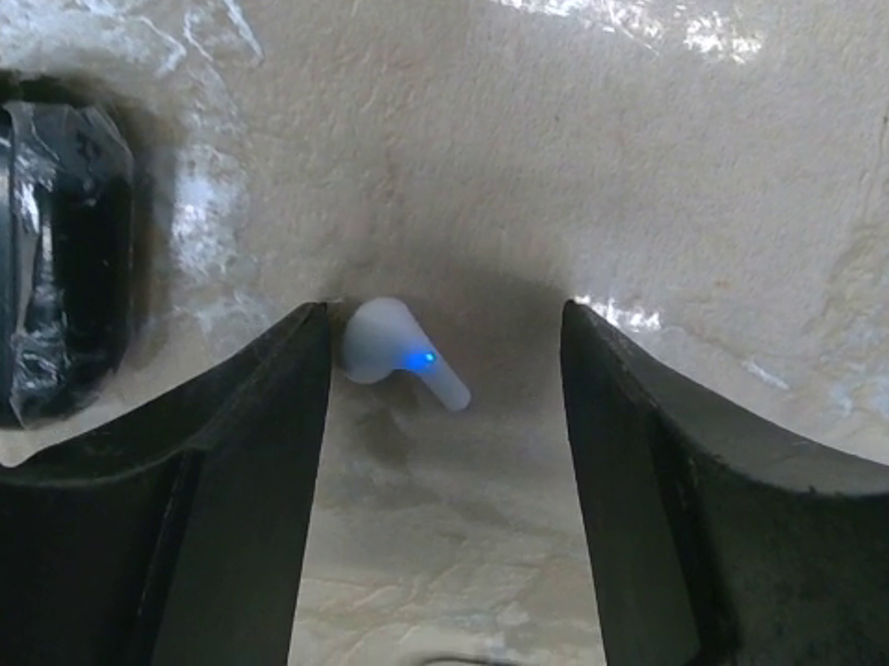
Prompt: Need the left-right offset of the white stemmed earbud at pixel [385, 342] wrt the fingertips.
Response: 0.012 metres left.

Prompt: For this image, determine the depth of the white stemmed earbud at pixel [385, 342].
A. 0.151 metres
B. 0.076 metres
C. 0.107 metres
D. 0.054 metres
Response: A.

